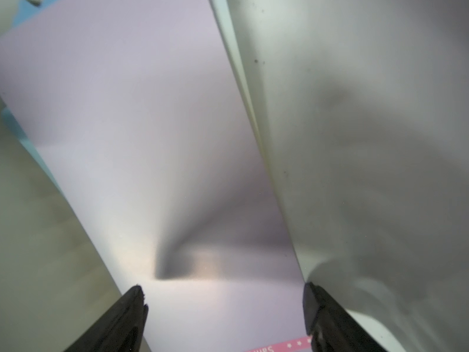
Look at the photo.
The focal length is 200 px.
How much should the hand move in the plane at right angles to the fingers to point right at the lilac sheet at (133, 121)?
left 3.9 cm / up 7.1 cm

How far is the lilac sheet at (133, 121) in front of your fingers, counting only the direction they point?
around 2.3 cm

